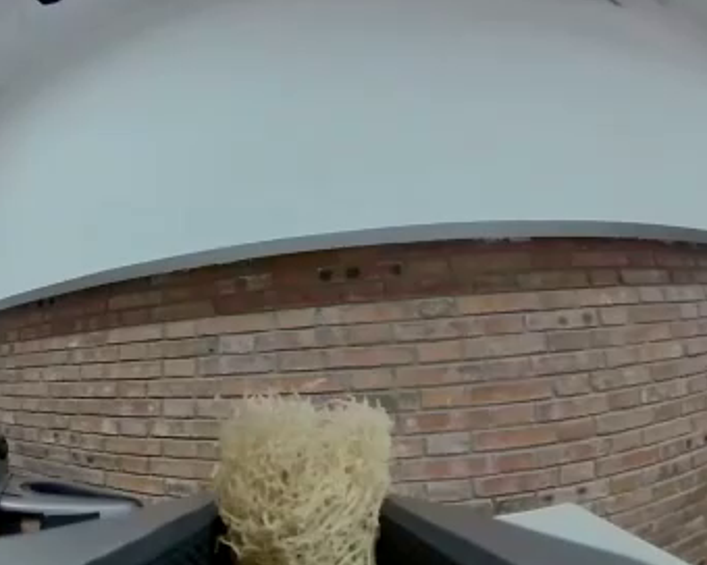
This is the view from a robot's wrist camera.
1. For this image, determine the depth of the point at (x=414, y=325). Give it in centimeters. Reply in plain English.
Its depth is about 83.0 centimeters.
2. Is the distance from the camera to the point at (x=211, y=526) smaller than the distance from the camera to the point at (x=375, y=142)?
Yes.
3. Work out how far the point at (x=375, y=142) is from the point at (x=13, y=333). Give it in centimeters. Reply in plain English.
Straight line: 159.5 centimeters.
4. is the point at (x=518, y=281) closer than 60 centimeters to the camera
No.
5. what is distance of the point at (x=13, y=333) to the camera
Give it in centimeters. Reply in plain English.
Approximately 86.1 centimeters.
